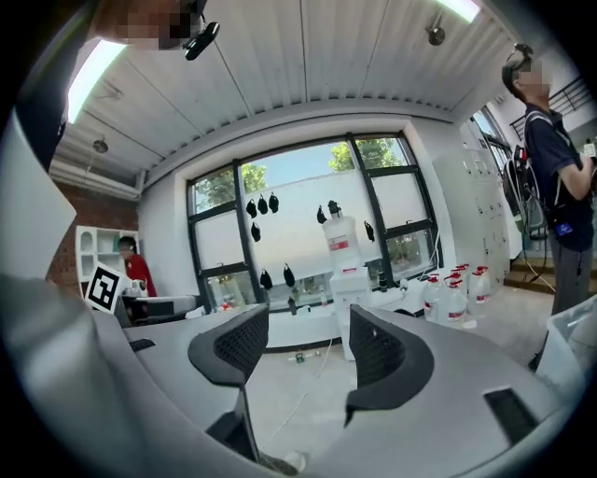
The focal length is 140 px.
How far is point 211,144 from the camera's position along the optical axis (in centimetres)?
145.9

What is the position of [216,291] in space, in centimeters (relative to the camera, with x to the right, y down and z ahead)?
(-129.8, 77.0, 180.6)

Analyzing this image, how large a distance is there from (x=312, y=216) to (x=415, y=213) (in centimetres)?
145.7

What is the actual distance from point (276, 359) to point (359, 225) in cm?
185.5

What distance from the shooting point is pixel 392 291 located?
1.502m

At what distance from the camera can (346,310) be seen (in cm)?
107.5

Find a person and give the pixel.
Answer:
(549, 186)

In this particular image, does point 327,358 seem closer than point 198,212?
Yes

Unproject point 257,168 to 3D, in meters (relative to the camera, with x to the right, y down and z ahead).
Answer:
(-0.683, -1.017, 1.852)

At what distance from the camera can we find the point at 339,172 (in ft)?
5.831

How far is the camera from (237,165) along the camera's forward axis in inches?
70.27

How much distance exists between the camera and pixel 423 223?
1.624 metres

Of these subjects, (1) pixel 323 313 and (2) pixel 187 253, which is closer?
(1) pixel 323 313

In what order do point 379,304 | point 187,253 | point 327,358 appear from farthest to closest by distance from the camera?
point 187,253
point 379,304
point 327,358

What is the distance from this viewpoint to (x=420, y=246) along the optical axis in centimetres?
170.3

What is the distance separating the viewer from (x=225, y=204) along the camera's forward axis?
178.1 centimetres

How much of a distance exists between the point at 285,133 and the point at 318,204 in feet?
3.375

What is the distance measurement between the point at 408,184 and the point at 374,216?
0.784 m
